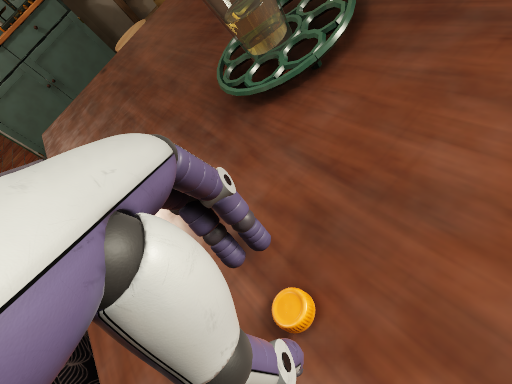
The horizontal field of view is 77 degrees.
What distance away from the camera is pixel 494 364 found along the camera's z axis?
0.147 meters

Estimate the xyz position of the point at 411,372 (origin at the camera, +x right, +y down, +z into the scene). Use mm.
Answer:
(78, 90, 162)

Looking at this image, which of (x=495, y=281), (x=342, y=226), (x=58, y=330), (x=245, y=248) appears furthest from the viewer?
(x=245, y=248)

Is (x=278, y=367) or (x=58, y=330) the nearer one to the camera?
(x=58, y=330)

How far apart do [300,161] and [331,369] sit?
0.159m

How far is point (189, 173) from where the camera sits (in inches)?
5.78

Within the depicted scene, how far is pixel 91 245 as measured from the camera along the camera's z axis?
6.8 centimetres

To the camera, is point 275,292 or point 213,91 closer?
point 275,292

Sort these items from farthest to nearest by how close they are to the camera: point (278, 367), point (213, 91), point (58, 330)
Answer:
1. point (213, 91)
2. point (278, 367)
3. point (58, 330)

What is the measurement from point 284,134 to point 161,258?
0.807ft

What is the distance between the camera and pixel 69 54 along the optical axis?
2657 millimetres

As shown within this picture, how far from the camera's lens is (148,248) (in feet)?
0.259

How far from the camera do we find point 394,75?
272 millimetres

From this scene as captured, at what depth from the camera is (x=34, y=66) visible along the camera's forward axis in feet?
8.389

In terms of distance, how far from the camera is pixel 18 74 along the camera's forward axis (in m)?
2.523

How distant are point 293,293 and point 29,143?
3238mm

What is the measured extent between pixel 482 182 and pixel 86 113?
0.738 m

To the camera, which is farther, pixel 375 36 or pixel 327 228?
pixel 375 36

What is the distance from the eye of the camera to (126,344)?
0.271 feet

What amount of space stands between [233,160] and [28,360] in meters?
0.286

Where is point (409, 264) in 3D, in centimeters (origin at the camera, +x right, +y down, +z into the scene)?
(8.9, 4.2, 18.9)

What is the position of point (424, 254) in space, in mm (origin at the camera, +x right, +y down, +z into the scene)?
(97, 36, 187)

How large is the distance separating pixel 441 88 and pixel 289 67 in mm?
151
